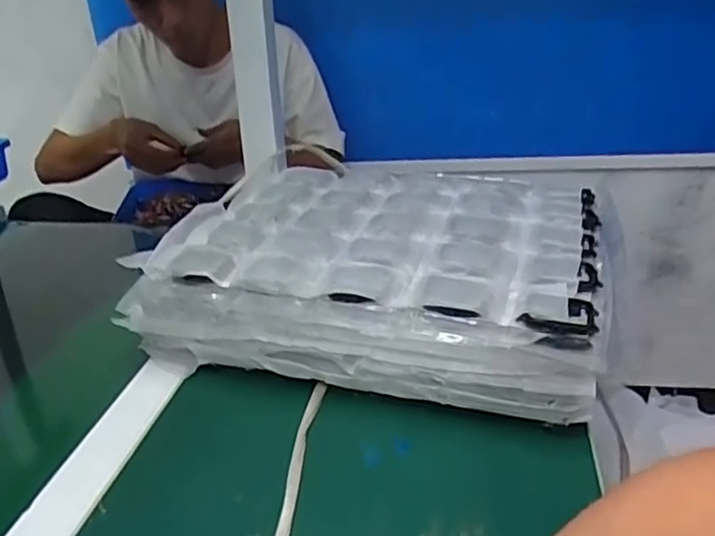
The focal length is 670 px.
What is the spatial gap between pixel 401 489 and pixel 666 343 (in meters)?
0.932

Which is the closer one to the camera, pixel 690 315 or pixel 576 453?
pixel 576 453

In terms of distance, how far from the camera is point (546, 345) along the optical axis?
0.420m

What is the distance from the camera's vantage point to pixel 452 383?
17.20 inches

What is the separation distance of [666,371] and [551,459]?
3.051 ft

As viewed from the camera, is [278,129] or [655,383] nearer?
[278,129]

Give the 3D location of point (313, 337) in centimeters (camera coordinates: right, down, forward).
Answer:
(-3.0, 4.8, 46.1)

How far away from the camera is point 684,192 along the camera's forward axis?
1021mm

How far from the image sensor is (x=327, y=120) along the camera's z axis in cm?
106.4

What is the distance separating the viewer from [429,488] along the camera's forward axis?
43.6cm

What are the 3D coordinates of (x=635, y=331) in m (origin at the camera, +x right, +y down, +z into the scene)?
(0.480, 0.110, 1.196)

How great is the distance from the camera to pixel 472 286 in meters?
0.455

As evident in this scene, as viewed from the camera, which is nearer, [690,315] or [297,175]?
[297,175]

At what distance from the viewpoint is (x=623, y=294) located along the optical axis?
1.151 m

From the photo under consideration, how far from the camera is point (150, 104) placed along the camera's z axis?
3.808ft

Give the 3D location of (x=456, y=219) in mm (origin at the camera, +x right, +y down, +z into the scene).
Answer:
(78, -38, 538)

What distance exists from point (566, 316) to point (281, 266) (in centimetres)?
20.1

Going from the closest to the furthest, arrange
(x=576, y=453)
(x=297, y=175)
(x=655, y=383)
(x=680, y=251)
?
(x=576, y=453), (x=297, y=175), (x=680, y=251), (x=655, y=383)

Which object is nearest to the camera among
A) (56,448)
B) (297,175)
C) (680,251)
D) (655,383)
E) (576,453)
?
(576,453)

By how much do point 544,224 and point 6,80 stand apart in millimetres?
1138

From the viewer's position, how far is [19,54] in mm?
1212

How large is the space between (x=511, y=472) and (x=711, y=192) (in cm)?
77.3

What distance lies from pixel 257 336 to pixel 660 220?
795mm
